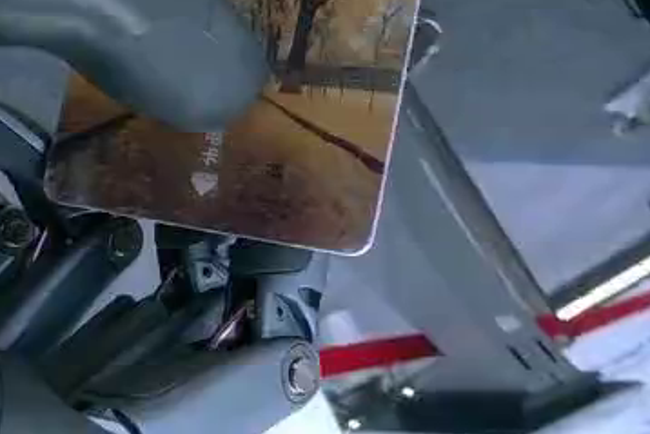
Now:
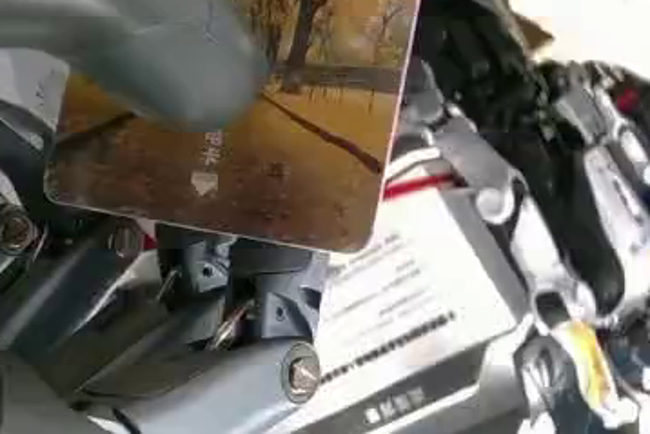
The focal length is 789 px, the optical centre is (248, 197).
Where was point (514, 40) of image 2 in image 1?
out of view
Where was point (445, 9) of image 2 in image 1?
out of view
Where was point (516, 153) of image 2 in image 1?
out of view
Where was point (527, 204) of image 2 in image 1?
out of view
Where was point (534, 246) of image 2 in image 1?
out of view
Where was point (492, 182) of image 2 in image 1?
out of view
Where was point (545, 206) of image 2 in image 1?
out of view
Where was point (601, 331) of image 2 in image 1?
out of view
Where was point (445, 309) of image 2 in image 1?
out of view
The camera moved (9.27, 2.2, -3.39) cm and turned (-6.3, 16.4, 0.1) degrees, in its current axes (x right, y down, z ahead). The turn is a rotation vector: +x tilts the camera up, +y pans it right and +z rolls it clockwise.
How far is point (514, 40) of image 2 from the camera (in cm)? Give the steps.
In image 1: out of view, so can't triangulate
Depth by eye: about 208.5 cm
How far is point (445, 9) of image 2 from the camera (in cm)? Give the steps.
In image 1: out of view, so can't triangulate
Depth by eye: about 200.2 cm
